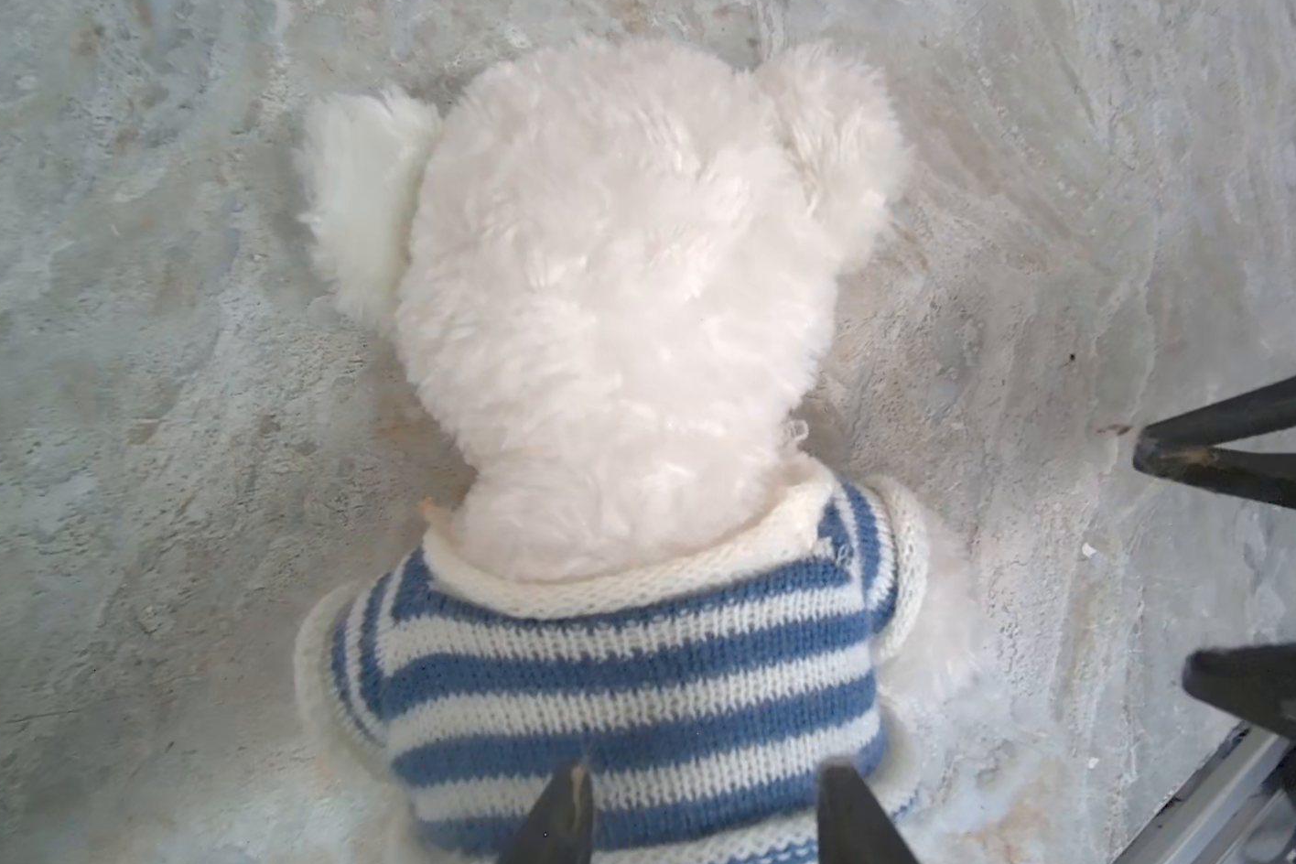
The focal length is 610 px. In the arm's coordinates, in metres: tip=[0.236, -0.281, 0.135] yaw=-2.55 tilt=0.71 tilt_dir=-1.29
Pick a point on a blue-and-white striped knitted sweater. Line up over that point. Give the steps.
Blue-and-white striped knitted sweater: at (693, 670)
Spot straight below the gripper: (660, 745)
Offset right in the picture ≈ 0.007 m
Offset up in the picture ≈ 0.014 m
Picture right, in the arm's axes = (cos(yaw), sin(yaw)) = (cos(-2.55), sin(-2.55)) = (-0.830, -0.558)
Picture up, in the arm's axes = (-sin(yaw), cos(yaw)) = (0.558, -0.830)
Move = offset right × picture right + offset up × picture up = 0.007 × (-0.830, -0.558) + 0.014 × (0.558, -0.830) = (0.002, -0.016) m
New position = tip + move = (0.236, -0.281) + (0.002, -0.016) = (0.238, -0.297) m
Length of the move = √(0.002² + (-0.016)²) = 0.016 m
Already lined up (within 0.02 m)? 0.016 < 0.02, so yes
